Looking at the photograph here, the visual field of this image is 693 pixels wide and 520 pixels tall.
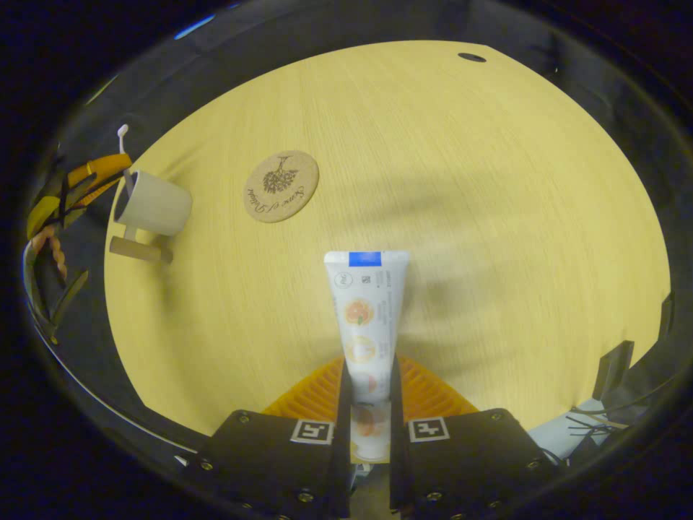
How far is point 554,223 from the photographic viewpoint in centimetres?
14.8

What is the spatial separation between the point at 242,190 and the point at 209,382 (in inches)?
11.21

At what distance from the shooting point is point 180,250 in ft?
0.89

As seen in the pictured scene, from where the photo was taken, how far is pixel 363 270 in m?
0.10

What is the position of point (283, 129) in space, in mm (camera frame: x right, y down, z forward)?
(-87, -191, 250)

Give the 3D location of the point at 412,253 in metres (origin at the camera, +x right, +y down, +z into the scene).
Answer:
(0.054, -0.006, 0.185)

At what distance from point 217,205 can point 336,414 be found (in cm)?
28.6

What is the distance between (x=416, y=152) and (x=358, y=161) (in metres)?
0.06

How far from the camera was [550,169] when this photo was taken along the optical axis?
0.15m

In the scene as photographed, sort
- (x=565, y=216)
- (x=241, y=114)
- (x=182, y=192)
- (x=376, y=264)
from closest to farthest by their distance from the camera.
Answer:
(x=376, y=264), (x=565, y=216), (x=182, y=192), (x=241, y=114)

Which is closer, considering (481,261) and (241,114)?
(481,261)

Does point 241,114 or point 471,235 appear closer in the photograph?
point 471,235

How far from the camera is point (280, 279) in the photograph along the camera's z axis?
21.6 centimetres

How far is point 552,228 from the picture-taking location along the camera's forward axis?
0.15m

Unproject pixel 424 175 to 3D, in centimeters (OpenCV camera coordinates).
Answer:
(6.9, -8.9, 19.1)

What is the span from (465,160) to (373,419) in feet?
0.83

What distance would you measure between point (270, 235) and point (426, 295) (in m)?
0.16

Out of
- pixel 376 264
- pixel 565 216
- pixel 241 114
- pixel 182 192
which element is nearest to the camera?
pixel 376 264

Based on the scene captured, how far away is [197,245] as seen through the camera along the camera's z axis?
0.26m

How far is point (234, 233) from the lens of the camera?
242 millimetres

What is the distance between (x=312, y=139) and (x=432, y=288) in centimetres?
22.2

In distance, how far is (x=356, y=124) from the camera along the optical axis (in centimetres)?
22.0

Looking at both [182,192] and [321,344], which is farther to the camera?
[182,192]
